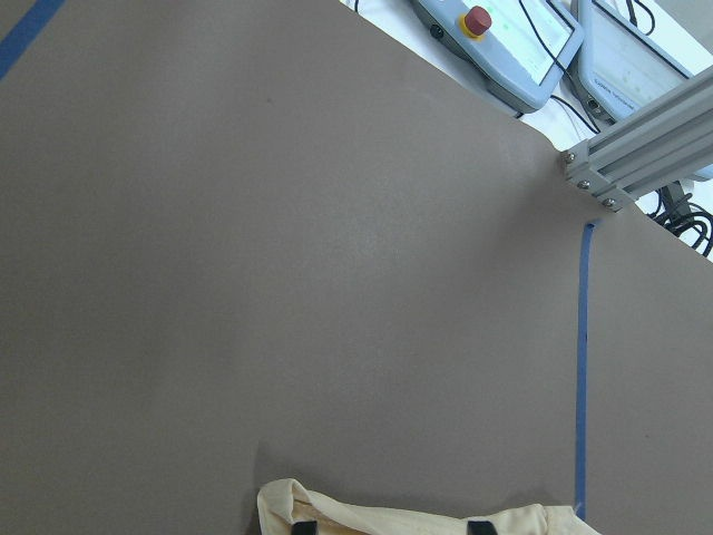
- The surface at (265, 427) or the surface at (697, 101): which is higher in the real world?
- The surface at (697, 101)
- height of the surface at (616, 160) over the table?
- 45 mm
